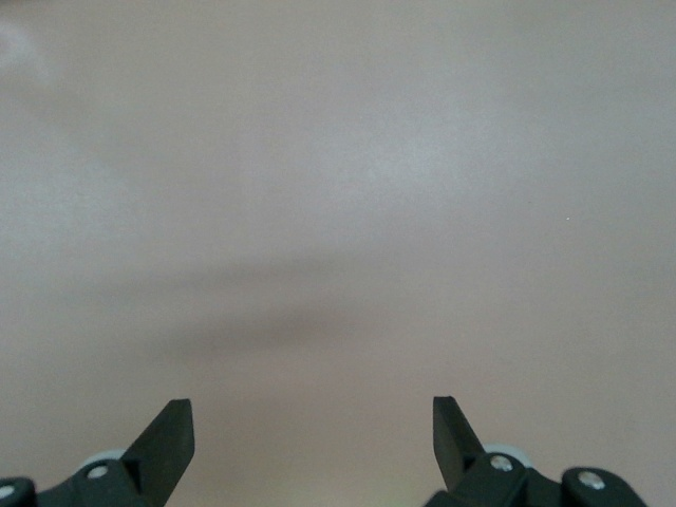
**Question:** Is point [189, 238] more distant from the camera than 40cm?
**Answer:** Yep.

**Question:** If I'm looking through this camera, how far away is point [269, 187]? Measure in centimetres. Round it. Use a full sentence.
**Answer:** The depth of point [269, 187] is 64cm.

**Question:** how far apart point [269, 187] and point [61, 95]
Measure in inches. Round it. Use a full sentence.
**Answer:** In the real scene, point [269, 187] and point [61, 95] are separated by 14in, point to point.

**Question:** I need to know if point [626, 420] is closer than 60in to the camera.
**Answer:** Yep.

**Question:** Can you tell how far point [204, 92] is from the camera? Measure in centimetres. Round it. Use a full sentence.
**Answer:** Point [204, 92] has a depth from the camera of 63cm.

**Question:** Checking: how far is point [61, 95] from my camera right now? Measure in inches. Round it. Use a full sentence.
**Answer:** In this image, the depth of point [61, 95] is roughly 25in.

